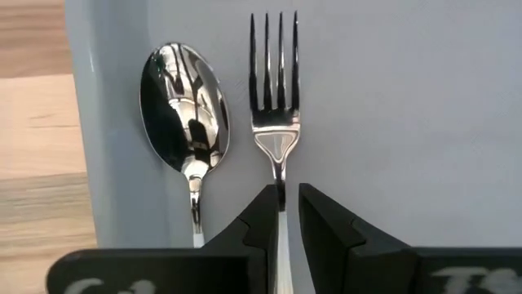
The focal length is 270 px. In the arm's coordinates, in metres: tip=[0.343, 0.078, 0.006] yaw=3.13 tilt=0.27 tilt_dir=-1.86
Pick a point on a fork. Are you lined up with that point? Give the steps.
Fork: at (276, 119)
Spot straight below the gripper: (284, 190)
Error right in the image ≈ -0.004 m
Error up in the image ≈ 0.032 m
Image right, in the arm's axes = (cos(yaw), sin(yaw)) = (cos(3.13), sin(3.13)) = (-1.000, 0.012)
Image up, in the arm's axes = (-sin(yaw), cos(yaw)) = (-0.012, -1.000)
Move = error right × image right + error up × image up = -0.004 × (-1.000, 0.012) + 0.032 × (-0.012, -1.000) = (0.004, -0.032) m
Target = tip + move = (0.343, 0.078) + (0.004, -0.032) = (0.347, 0.046) m
Distance to move = √(0.004² + (-0.032)²) = 0.032 m
Lined up (within 0.02 m)? 0.032 ≥ 0.02, so no
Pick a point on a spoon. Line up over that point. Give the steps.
Spoon: at (183, 110)
Spot straight below the gripper: (284, 190)
Error right in the image ≈ -0.040 m
Error up in the image ≈ 0.036 m
Image right, in the arm's axes = (cos(yaw), sin(yaw)) = (cos(3.13), sin(3.13)) = (-1.000, 0.012)
Image up, in the arm's axes = (-sin(yaw), cos(yaw)) = (-0.012, -1.000)
Move = error right × image right + error up × image up = -0.040 × (-1.000, 0.012) + 0.036 × (-0.012, -1.000) = (0.040, -0.036) m
Target = tip + move = (0.343, 0.078) + (0.040, -0.036) = (0.383, 0.042) m
Distance to move = √(0.040² + (-0.036)²) = 0.054 m
Lined up before moving (within 0.02 m)? 0.054 ≥ 0.02, so no
